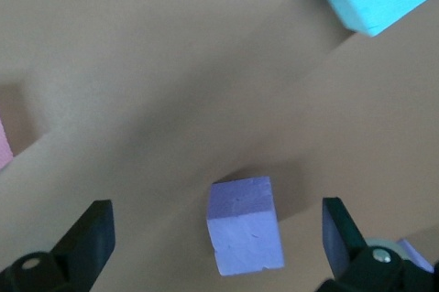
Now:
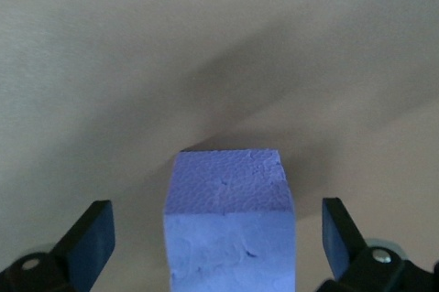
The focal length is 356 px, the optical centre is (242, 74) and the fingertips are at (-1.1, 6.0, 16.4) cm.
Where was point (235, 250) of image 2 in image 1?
[246, 234]
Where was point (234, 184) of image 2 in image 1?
[242, 199]
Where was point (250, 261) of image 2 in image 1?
[255, 239]
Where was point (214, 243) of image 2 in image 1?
[234, 232]
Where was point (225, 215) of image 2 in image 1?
[238, 217]
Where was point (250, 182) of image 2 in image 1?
[251, 197]
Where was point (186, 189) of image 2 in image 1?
[217, 205]
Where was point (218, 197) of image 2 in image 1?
[234, 207]
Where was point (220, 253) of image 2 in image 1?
[238, 237]
